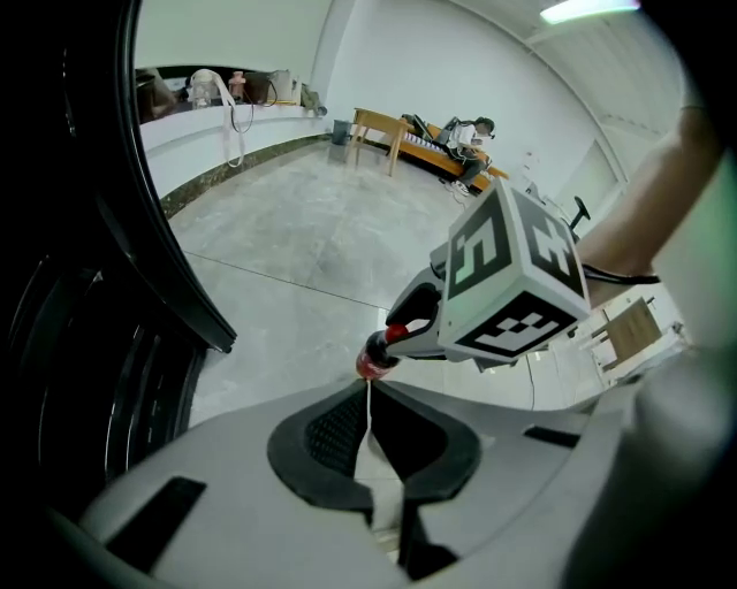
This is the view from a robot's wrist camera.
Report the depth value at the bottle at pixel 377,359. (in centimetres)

24.0 centimetres

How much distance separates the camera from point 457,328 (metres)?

0.084 metres

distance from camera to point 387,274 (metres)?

0.582 metres

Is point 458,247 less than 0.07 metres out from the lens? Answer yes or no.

no

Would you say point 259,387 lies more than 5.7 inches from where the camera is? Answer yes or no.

yes

